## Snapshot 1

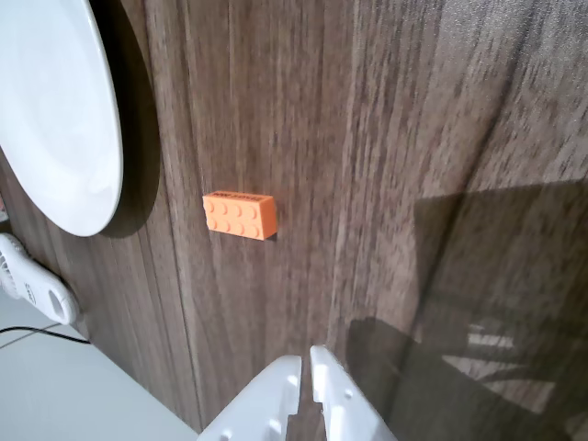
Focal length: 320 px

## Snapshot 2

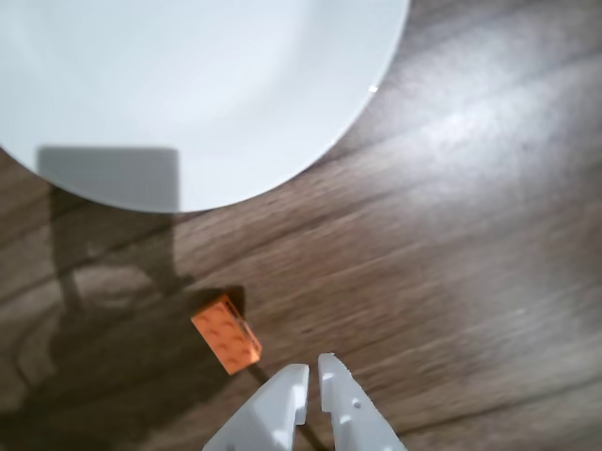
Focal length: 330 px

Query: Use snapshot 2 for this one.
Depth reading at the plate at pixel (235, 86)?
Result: Around 151 millimeters
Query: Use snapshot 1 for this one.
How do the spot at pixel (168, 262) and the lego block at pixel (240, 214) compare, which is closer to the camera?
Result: The lego block at pixel (240, 214)
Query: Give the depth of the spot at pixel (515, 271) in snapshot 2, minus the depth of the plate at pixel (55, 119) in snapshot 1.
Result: -70 millimeters
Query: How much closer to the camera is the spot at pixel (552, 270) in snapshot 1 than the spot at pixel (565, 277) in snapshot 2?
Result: 73 millimeters
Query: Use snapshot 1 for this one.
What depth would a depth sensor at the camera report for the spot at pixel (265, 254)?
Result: Around 158 millimeters
